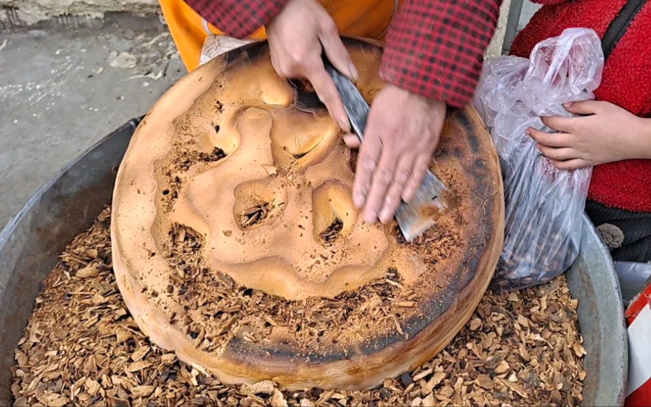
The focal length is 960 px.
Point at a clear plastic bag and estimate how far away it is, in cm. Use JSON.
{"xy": [522, 162], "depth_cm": 134.9}
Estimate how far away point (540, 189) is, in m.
1.335
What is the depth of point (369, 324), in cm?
113.6
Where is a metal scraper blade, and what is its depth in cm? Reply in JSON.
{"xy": [431, 183], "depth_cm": 121.0}
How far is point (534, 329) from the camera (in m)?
1.262
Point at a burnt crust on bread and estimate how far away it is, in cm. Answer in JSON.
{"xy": [276, 313], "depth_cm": 115.0}
